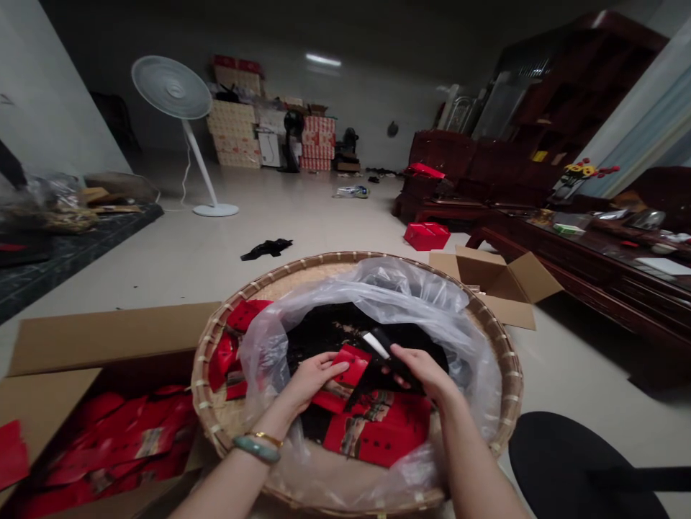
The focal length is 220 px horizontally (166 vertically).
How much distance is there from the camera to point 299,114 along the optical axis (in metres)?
3.833

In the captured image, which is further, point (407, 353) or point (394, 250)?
point (394, 250)

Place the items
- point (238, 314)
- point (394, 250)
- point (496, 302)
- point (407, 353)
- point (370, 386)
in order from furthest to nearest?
point (394, 250) → point (496, 302) → point (238, 314) → point (370, 386) → point (407, 353)

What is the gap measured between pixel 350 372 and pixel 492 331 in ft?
1.260

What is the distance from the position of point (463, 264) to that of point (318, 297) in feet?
5.193

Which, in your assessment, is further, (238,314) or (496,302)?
(496,302)

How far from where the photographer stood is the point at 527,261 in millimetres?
1019

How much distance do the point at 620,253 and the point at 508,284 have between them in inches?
41.04

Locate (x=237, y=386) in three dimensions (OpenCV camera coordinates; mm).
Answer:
(-205, 325, 465)

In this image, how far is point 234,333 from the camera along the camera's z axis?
0.520m

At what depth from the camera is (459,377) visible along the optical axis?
0.425 metres

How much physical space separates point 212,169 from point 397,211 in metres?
3.897

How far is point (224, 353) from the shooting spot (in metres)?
0.468

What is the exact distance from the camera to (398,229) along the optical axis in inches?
83.43

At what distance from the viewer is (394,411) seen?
0.393 meters

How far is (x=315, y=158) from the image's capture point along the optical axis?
15.308 ft

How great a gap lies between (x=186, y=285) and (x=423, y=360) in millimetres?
1434

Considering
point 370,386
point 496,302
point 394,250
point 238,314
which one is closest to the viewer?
point 370,386

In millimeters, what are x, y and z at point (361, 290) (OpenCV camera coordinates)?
(35, 84, 464)

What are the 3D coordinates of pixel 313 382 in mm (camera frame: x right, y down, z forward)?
(-49, 262, 370)

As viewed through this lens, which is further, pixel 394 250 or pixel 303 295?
pixel 394 250

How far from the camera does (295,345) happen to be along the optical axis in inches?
20.13

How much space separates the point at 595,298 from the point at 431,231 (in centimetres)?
111.3
